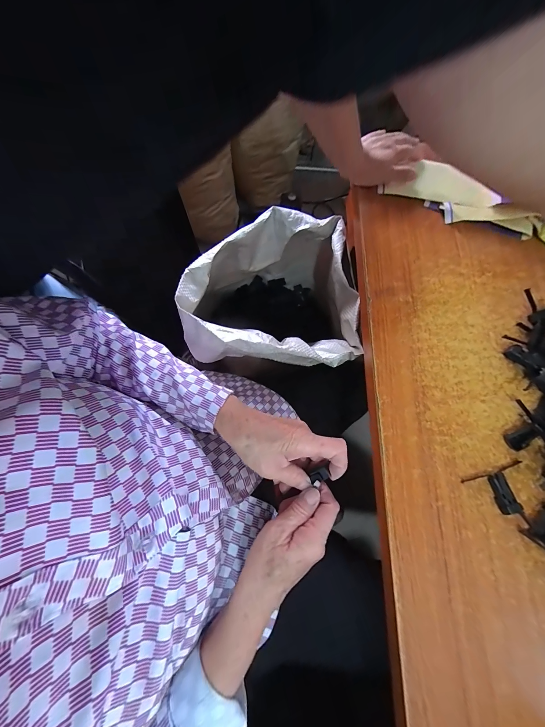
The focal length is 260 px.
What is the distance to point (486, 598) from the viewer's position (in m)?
0.303

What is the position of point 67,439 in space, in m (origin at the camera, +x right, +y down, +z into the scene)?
(-0.130, 0.048, 0.167)

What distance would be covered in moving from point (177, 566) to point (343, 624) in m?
0.411

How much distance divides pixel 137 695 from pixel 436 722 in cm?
31.4

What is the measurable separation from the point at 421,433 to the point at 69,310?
430 millimetres

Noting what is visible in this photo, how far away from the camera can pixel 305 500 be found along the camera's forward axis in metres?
0.275

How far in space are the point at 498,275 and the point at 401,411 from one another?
27.8cm

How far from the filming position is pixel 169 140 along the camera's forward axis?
0.537ft

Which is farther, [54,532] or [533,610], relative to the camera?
[533,610]

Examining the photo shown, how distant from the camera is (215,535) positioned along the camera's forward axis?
10.07 inches

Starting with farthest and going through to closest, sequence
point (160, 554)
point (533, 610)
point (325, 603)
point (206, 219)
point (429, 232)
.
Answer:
point (206, 219)
point (325, 603)
point (429, 232)
point (533, 610)
point (160, 554)

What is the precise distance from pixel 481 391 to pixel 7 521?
48.9cm

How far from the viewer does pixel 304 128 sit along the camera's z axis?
0.894 metres

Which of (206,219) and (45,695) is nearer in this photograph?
(45,695)

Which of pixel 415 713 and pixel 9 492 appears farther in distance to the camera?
pixel 415 713

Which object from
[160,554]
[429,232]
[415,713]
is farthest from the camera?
[429,232]

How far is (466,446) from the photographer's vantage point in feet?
1.136

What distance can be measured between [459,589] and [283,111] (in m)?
1.149

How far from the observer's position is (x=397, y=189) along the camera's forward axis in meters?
0.440

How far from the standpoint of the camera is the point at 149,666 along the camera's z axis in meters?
0.185

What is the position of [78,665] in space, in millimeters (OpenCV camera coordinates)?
(-115, 179, 157)

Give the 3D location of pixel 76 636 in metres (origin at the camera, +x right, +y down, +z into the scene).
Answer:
(-0.119, 0.166, 0.160)

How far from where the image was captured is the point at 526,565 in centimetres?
30.9
